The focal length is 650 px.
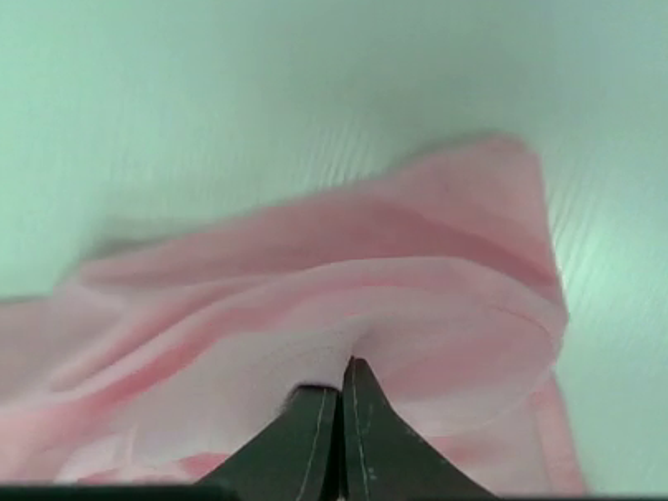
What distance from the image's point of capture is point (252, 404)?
10.73 inches

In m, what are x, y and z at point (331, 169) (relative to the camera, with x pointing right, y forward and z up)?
(-0.001, 0.276, 0.034)

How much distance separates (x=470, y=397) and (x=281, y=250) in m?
0.10

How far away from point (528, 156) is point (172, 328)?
0.17m

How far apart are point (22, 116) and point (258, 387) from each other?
0.518 ft

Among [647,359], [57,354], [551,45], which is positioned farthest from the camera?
[57,354]

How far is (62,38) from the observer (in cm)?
28.0

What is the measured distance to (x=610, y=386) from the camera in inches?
11.07

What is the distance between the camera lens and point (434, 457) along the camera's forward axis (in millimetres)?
86

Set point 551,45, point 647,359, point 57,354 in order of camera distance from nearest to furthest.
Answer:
point 551,45 → point 647,359 → point 57,354

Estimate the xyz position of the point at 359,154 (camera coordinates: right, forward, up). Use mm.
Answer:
(11, 273, 40)

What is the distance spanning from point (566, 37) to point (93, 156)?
0.20 m

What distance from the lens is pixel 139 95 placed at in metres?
0.28

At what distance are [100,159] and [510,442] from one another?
22.2cm

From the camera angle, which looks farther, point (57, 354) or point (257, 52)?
point (57, 354)

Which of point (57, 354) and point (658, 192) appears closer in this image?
point (658, 192)

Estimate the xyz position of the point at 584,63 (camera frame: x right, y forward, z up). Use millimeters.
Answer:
(98, 255, 73)

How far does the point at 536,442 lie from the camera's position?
287mm

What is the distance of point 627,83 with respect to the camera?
255 mm

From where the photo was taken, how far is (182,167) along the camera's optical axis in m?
0.28

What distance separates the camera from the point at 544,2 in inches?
9.95

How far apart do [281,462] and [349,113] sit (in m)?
0.20

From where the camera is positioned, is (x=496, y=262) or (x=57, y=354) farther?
(x=57, y=354)
